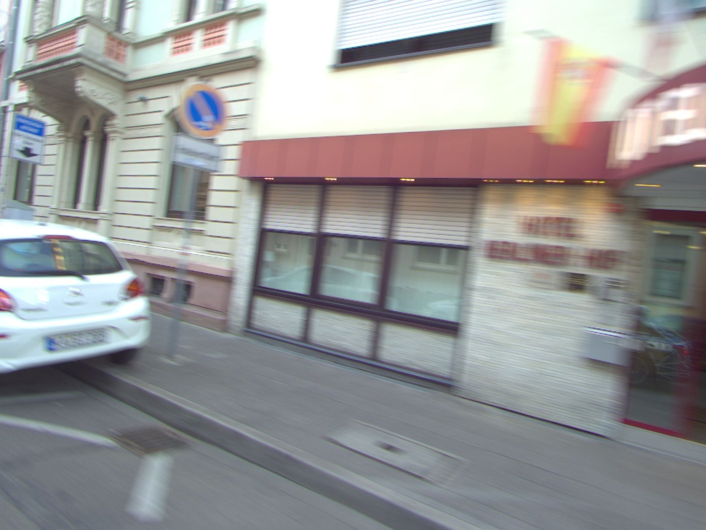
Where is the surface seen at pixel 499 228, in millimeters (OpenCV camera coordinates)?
(1730, -417, 5124)

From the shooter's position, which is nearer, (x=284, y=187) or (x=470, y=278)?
(x=470, y=278)

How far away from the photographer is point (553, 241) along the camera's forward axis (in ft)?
15.8

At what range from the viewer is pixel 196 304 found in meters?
7.80

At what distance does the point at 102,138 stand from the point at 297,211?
650 cm

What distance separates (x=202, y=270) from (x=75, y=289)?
3597mm

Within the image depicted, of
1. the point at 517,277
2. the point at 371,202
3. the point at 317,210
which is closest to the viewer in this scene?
the point at 517,277

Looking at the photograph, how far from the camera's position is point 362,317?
20.2 feet

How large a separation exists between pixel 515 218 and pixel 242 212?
4.53m

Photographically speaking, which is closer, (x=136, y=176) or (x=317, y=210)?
(x=317, y=210)

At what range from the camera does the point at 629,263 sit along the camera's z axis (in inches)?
173

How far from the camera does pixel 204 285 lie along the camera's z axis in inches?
305

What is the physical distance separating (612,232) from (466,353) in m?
2.02

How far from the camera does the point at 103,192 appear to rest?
9650 millimetres

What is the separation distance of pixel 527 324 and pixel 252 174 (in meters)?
4.63

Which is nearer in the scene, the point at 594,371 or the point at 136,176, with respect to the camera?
the point at 594,371

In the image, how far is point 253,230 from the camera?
286 inches

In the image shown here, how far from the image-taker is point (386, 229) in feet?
19.7

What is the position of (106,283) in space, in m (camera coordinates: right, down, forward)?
(-2.46, 0.18, 4.38)

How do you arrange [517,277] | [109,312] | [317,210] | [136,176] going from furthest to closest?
[136,176]
[317,210]
[517,277]
[109,312]

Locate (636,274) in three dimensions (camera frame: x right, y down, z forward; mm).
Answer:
(2891, 94, 4394)

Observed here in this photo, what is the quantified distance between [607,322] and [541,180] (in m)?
1.62

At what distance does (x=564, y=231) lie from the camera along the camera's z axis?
187 inches
